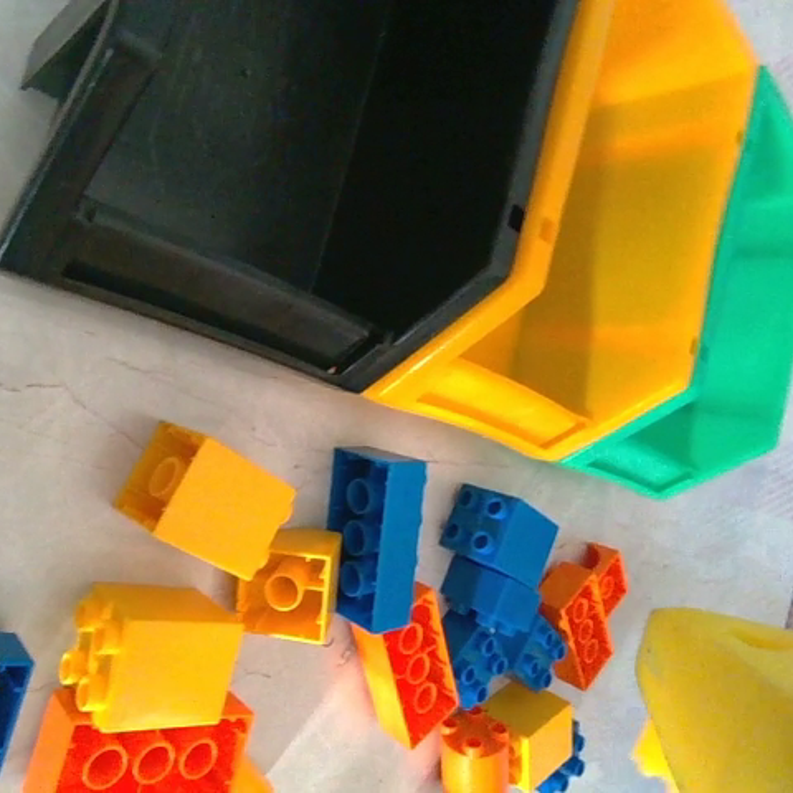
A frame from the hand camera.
**For a time-of-flight sensor at the lens, would the yellow cube at (149, 661) or the small blue brick at (506, 603) return its echo earlier? Answer the yellow cube at (149, 661) or the small blue brick at (506, 603).**
the yellow cube

**In the image, which direction should the yellow cube at (149, 661) be nudged to increase its distance from the small blue brick at (506, 603), left or right?**
left

**First claim: the small blue brick at (506, 603) is closer to the camera than the yellow cube at (149, 661). Second claim: the yellow cube at (149, 661) is closer to the camera than the small blue brick at (506, 603). Which should be rejected, the first claim or the second claim?**
the first claim

**If the image is turned a quarter turn clockwise, does the small blue brick at (506, 603) end up higher or lower than the yellow cube at (149, 661)?**
lower

